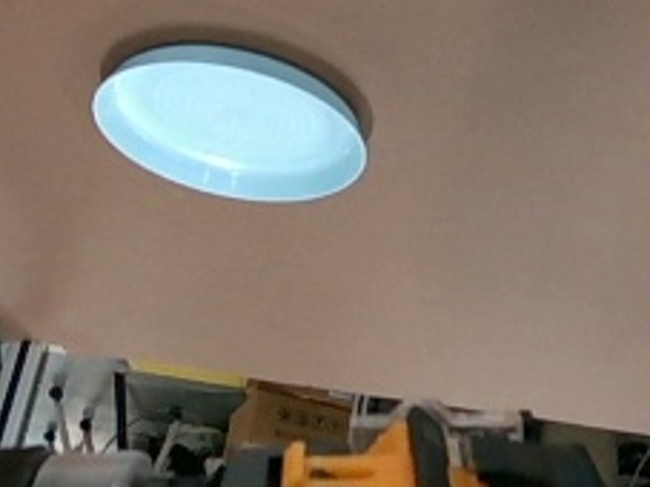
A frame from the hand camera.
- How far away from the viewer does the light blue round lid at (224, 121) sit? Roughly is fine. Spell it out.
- Seventy-five centimetres
